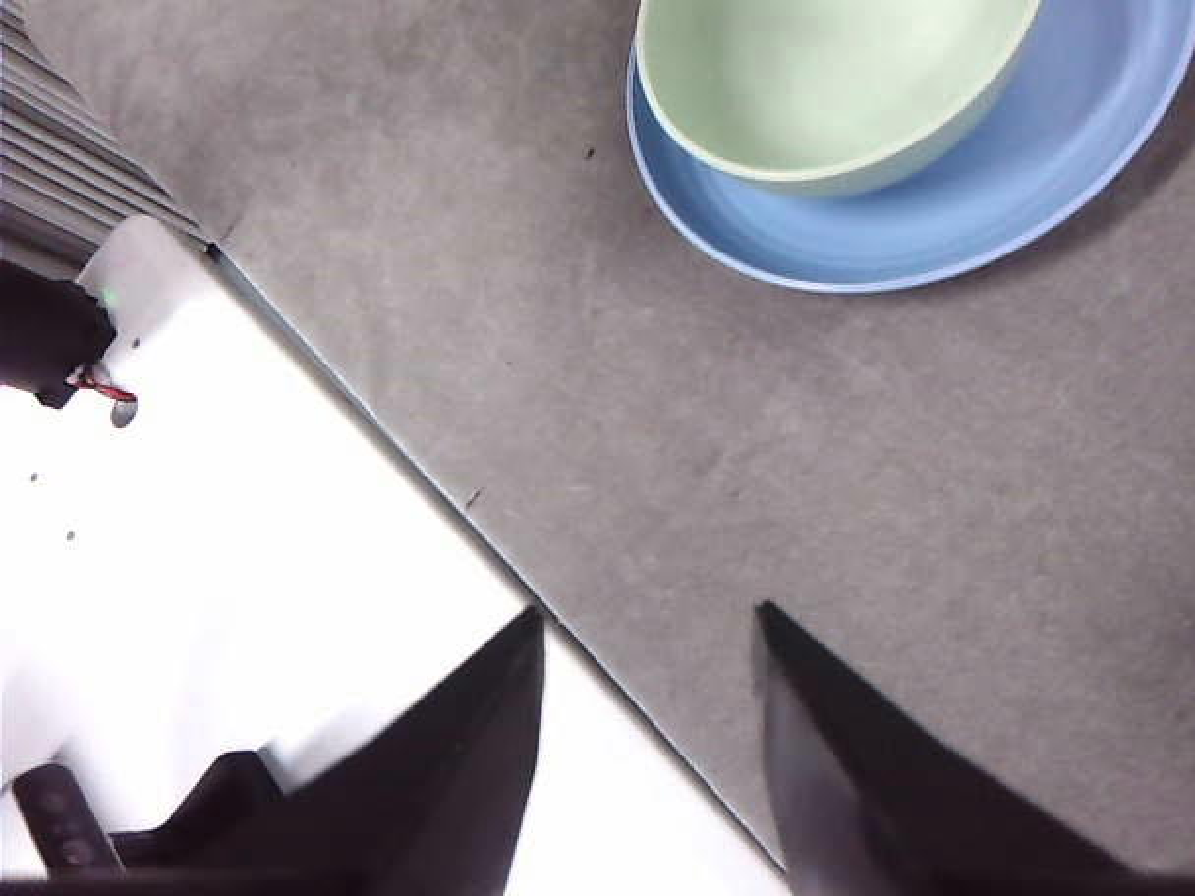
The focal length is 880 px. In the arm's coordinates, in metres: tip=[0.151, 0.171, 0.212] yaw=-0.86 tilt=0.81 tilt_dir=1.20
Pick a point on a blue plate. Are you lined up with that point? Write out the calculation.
Blue plate: pixel (1111, 42)
Spot straight below the gripper: (901, 688)
Offset right in the image ≈ 0.088 m
Offset up in the image ≈ 0.212 m
Image right, in the arm's axes = (cos(yaw), sin(yaw)) = (cos(-0.86), sin(-0.86)) = (0.652, -0.758)
Image up, in the arm's axes = (-sin(yaw), cos(yaw)) = (0.758, 0.652)
Move = offset right × image right + offset up × image up = 0.088 × (0.652, -0.758) + 0.212 × (0.758, 0.652) = (0.218, 0.072) m
Target = tip + move = (0.151, 0.171) + (0.218, 0.072) = (0.369, 0.243) m
Length of the move = √(0.218² + 0.072²) = 0.230 m
Lined up (within 0.02 m)? 0.230 ≥ 0.02, so no
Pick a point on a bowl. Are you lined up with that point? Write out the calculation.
Bowl: pixel (806, 71)
Spot straight below the gripper: (901, 688)
Offset right in the image ≈ -0.016 m
Offset up in the image ≈ 0.234 m
Image right, in the arm's axes = (cos(yaw), sin(yaw)) = (cos(-0.86), sin(-0.86)) = (0.652, -0.758)
Image up, in the arm's axes = (-sin(yaw), cos(yaw)) = (0.758, 0.652)
Move = offset right × image right + offset up × image up = -0.016 × (0.652, -0.758) + 0.234 × (0.758, 0.652) = (0.167, 0.165) m
Target = tip + move = (0.151, 0.171) + (0.167, 0.165) = (0.318, 0.336) m
Length of the move = √(0.167² + 0.165²) = 0.235 m
Lined up (within 0.02 m)? 0.235 ≥ 0.02, so no
